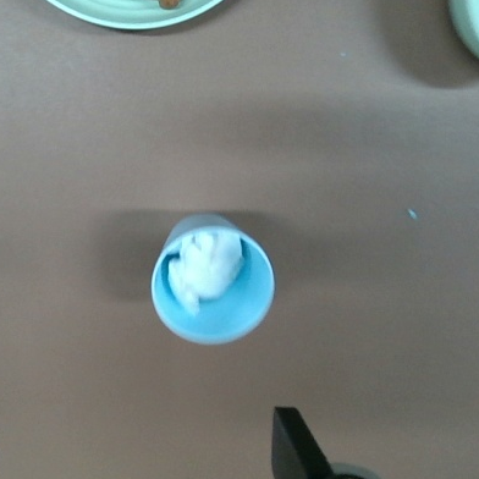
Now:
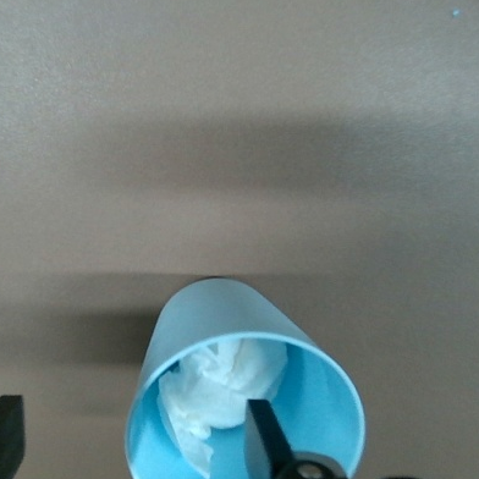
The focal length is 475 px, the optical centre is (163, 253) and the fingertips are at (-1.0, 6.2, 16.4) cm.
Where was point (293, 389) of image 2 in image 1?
[246, 273]
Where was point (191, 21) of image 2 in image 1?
[188, 59]
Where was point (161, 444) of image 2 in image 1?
[171, 300]
